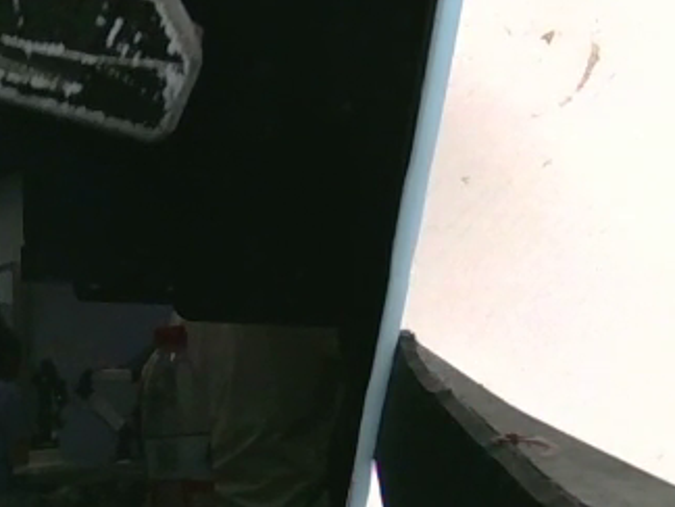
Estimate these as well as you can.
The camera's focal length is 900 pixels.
- more remote of point (538, 368) and point (42, 122): point (538, 368)
- measured distance point (42, 122) to point (607, 38): 25.4 cm
- point (161, 432) camera distance: 13.6 cm
- point (607, 38) or point (386, 145) nearer camera: point (386, 145)
- distance point (161, 432) to point (538, 368): 17.5 cm
- viewer distance to point (151, 472): 13.9 cm
- point (401, 124) depth: 11.9 cm
